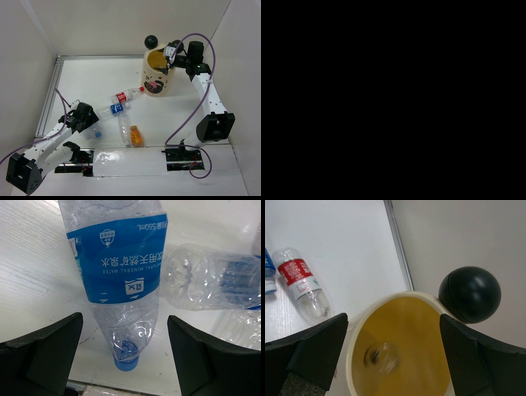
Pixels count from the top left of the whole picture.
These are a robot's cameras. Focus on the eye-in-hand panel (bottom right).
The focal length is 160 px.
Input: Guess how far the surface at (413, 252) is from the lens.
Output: 69.5 centimetres
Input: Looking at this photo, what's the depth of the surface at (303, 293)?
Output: 36.9 centimetres
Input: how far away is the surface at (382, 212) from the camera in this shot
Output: 74.2 centimetres
